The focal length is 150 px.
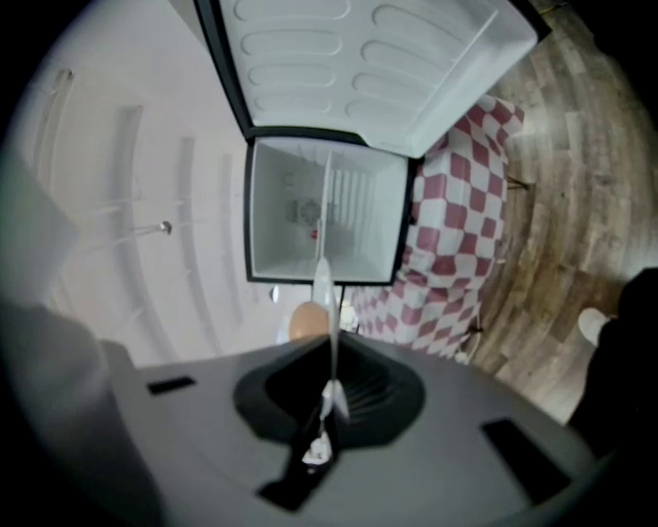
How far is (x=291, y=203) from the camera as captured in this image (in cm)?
56.1

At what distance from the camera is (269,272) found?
0.434m

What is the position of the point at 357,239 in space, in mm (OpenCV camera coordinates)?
(104, -83, 630)

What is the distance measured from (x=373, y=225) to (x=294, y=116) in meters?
0.443

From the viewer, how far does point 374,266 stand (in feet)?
1.817

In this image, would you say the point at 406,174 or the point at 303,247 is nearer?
the point at 406,174

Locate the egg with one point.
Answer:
(306, 321)

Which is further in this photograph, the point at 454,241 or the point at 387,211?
the point at 387,211

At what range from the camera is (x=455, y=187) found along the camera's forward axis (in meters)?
0.301

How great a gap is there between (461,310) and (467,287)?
91 mm

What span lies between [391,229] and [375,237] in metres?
0.107

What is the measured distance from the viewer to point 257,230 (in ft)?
1.329

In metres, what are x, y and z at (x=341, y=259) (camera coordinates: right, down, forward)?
(0.038, 0.002, 0.599)

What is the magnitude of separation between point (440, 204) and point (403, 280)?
25.0cm

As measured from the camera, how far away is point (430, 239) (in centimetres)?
35.3

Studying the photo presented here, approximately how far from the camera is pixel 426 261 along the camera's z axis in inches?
14.46

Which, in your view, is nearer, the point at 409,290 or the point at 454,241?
the point at 454,241

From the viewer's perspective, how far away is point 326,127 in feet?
0.876
